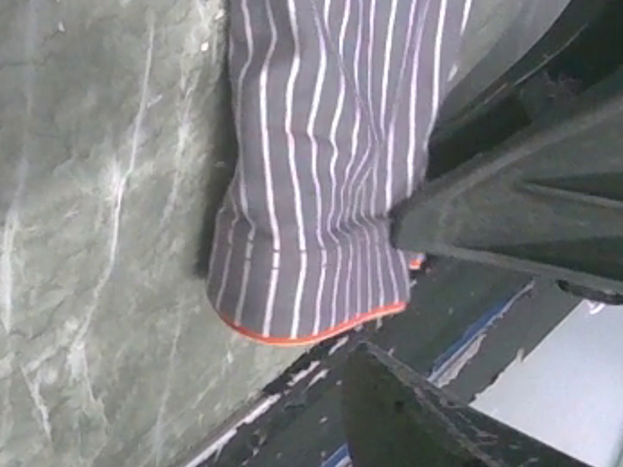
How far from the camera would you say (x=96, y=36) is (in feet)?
0.511

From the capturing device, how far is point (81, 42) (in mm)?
153

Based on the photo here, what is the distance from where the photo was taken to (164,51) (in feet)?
0.563

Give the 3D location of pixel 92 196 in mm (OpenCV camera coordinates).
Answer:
(-50, -8, 171)

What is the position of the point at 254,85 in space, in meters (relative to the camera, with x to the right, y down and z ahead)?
(-0.014, -0.034, 0.182)

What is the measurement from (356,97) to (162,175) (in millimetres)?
54

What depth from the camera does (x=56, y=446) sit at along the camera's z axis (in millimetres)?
192

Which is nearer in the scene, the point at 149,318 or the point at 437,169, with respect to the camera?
the point at 149,318

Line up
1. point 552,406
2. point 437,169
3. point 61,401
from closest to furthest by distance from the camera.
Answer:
point 61,401 → point 437,169 → point 552,406

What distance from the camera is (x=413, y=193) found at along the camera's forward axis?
0.238 m

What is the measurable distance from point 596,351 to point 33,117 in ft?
1.613

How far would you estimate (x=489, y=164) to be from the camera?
0.752 feet

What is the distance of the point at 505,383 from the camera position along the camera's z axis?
1.426 feet

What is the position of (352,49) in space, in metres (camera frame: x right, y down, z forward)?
(0.009, -0.046, 0.198)

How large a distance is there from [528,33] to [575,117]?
0.290ft

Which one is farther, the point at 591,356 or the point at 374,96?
the point at 591,356

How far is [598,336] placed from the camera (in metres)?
0.552

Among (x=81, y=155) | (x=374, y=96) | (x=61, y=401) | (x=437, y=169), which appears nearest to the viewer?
(x=81, y=155)

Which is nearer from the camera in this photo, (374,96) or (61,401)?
(61,401)

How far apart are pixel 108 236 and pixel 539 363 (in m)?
0.348

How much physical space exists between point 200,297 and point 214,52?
2.69 inches

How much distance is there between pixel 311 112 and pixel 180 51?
0.035 metres

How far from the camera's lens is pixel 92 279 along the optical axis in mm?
180
